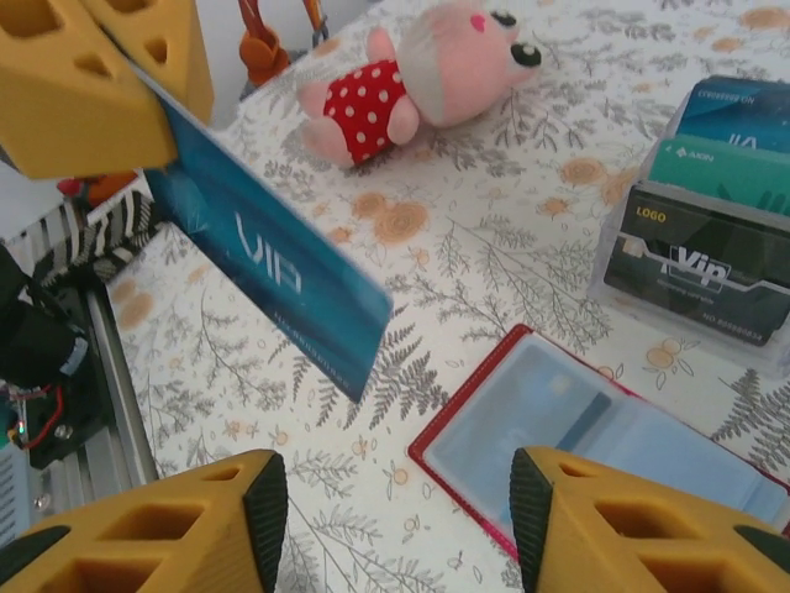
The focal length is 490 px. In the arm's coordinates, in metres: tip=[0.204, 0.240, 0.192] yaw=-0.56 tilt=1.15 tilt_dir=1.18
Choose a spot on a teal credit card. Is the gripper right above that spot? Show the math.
Teal credit card: at (709, 167)
Going straight down, the gripper lands at: (530, 589)
Error right in the picture ≈ 0.133 m
Error up in the picture ≈ 0.180 m
Picture right, in the arm's axes = (cos(yaw), sin(yaw)) = (cos(-0.56), sin(-0.56)) = (0.847, -0.531)
Picture up, in the arm's axes = (-sin(yaw), cos(yaw)) = (0.531, 0.847)
Move = error right × picture right + error up × picture up = 0.133 × (0.847, -0.531) + 0.180 × (0.531, 0.847) = (0.208, 0.082) m
Target = tip + move = (0.204, 0.240) + (0.208, 0.082) = (0.412, 0.322) m
Distance to move = √(0.208² + 0.082²) = 0.224 m
Lined up (within 0.02 m)? 0.224 ≥ 0.02, so no
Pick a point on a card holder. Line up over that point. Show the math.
Card holder: at (531, 395)
Going straight down, the gripper lands at: (530, 589)
Error right in the picture ≈ 0.018 m
Error up in the picture ≈ 0.090 m
Picture right, in the arm's axes = (cos(yaw), sin(yaw)) = (cos(-0.56), sin(-0.56)) = (0.847, -0.531)
Picture up, in the arm's axes = (-sin(yaw), cos(yaw)) = (0.531, 0.847)
Move = error right × picture right + error up × picture up = 0.018 × (0.847, -0.531) + 0.090 × (0.531, 0.847) = (0.063, 0.067) m
Target = tip + move = (0.204, 0.240) + (0.063, 0.067) = (0.267, 0.307) m
Distance to move = √(0.063² + 0.067²) = 0.092 m
Lined up to begin with (within 0.02 m)? 0.092 ≥ 0.02, so no
